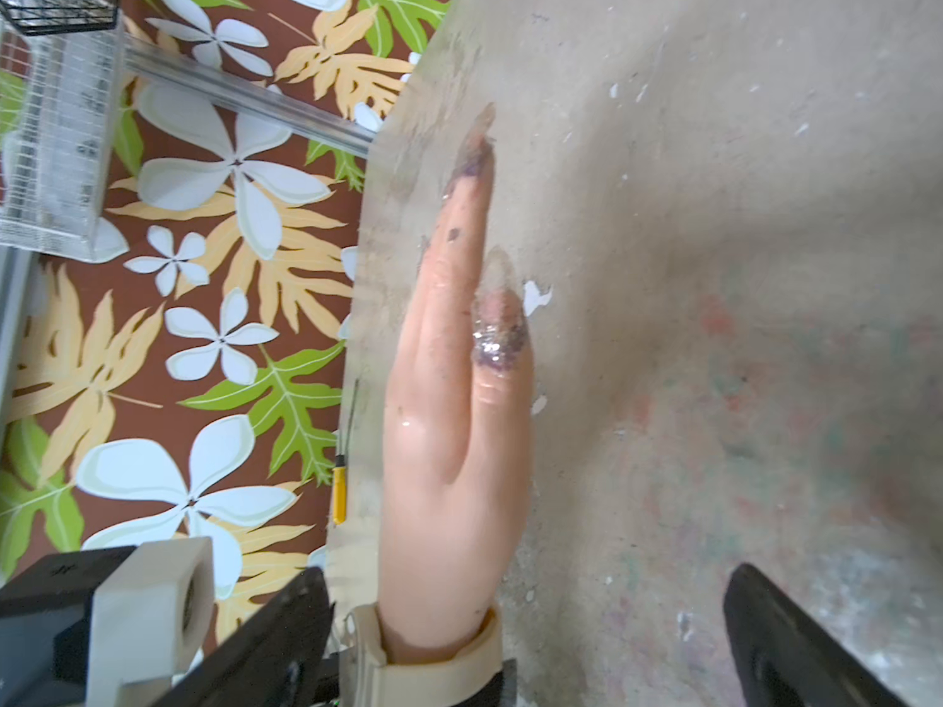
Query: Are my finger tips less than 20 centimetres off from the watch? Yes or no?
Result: yes
